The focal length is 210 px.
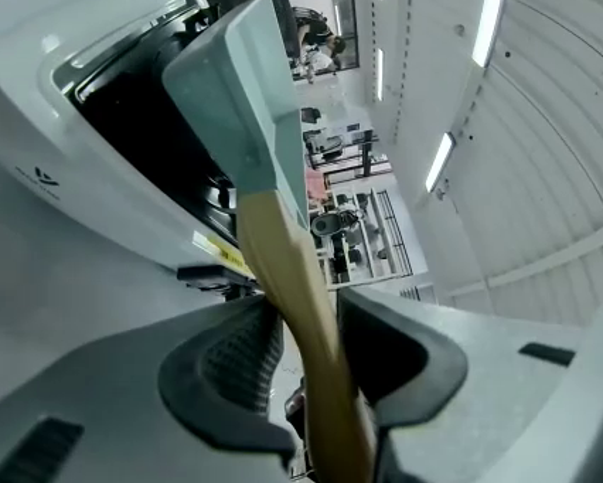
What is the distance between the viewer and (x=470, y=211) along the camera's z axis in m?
2.609

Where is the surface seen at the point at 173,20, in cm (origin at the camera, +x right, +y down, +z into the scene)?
(-11.8, -18.3, 10.8)

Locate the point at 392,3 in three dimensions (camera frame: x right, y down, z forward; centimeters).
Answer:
(161.9, -406.7, 209.2)

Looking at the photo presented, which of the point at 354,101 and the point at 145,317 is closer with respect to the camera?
the point at 145,317

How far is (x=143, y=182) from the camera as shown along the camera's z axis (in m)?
0.110

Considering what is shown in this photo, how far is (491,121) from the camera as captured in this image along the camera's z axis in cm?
163.4

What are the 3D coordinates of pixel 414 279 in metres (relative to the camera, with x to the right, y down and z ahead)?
(2.218, 0.834, 4.040)

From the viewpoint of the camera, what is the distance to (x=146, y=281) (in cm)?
19.3

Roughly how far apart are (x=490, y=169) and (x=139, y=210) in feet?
10.224

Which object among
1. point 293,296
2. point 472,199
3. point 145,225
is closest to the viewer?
point 293,296

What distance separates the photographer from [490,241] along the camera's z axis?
2312mm

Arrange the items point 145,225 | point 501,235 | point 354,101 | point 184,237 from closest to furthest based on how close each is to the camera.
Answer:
1. point 145,225
2. point 184,237
3. point 501,235
4. point 354,101

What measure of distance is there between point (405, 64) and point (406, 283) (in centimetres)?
436.3

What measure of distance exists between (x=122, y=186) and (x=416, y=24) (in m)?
4.324

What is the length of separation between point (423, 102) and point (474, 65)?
5.460ft

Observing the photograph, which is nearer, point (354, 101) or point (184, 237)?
point (184, 237)

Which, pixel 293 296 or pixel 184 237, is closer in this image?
pixel 293 296

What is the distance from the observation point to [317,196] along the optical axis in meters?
4.100

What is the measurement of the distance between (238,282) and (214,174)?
113 mm

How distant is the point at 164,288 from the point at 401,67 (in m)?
4.943

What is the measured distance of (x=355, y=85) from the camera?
12.635 feet

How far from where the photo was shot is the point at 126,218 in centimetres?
11.0

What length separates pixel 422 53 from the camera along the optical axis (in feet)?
7.479
